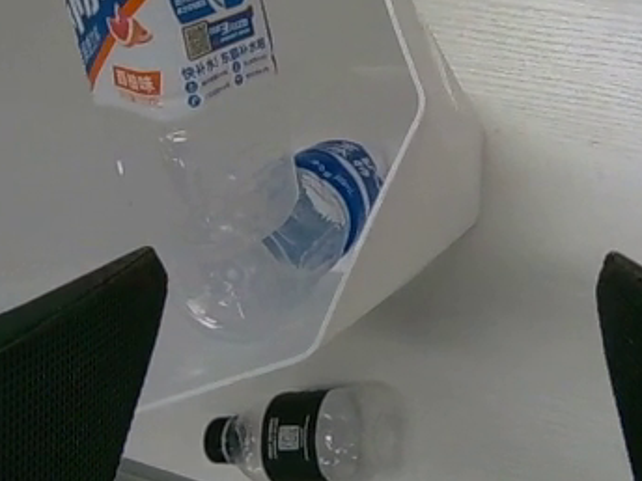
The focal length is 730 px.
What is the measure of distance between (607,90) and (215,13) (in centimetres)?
29.6

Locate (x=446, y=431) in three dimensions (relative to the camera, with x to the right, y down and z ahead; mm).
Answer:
(87, 131, 506)

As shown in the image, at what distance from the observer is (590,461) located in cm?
46.7

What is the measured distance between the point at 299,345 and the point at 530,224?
280 mm

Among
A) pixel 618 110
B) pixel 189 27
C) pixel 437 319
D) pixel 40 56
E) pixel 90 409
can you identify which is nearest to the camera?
pixel 90 409

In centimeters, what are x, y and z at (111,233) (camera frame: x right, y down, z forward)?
(-9.5, -0.4, 34.8)

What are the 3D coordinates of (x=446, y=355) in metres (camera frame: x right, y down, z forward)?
(0.088, 0.079, 0.505)

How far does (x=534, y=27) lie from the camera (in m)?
0.477

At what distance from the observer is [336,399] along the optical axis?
0.494 metres

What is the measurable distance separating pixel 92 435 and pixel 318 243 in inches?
10.59

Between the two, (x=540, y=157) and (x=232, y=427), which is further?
(x=232, y=427)

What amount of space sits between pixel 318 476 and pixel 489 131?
0.253 meters

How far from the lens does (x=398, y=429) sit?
520mm

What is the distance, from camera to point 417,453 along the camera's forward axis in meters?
0.515

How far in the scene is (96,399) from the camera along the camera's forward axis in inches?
4.96

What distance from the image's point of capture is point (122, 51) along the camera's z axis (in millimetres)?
268

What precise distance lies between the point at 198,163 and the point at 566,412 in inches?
12.14

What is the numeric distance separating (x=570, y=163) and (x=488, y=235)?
0.243 ft

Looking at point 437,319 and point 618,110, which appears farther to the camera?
point 437,319

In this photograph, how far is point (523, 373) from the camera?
48.4 cm

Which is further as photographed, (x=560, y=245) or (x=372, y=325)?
(x=372, y=325)

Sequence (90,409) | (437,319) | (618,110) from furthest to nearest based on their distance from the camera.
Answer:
(437,319) → (618,110) → (90,409)

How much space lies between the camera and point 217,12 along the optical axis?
270 millimetres
